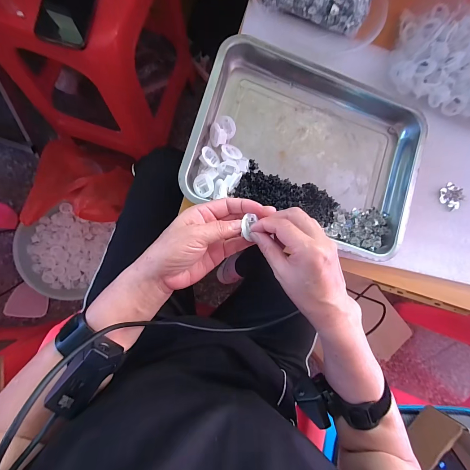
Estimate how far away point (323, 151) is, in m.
0.388
